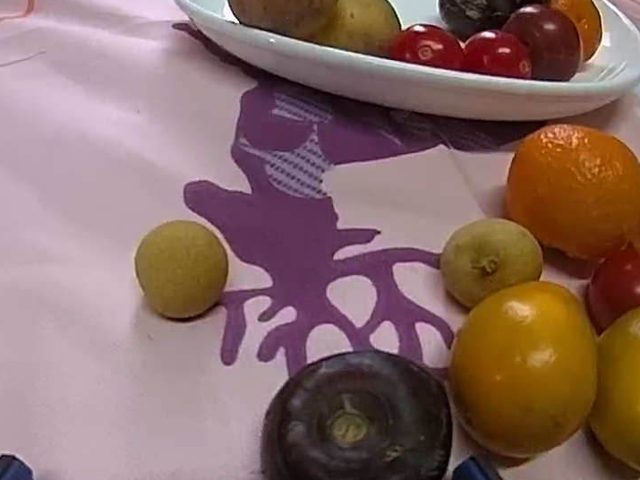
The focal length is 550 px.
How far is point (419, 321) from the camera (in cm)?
14.6
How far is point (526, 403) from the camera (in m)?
0.105
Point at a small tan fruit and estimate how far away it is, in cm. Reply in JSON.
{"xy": [182, 270], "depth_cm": 14.3}
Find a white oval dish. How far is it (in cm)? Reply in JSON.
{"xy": [551, 94], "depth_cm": 16.3}
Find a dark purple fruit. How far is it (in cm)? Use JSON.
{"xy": [355, 446], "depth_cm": 10.7}
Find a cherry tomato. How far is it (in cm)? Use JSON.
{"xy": [635, 286], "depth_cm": 12.7}
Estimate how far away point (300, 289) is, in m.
0.157
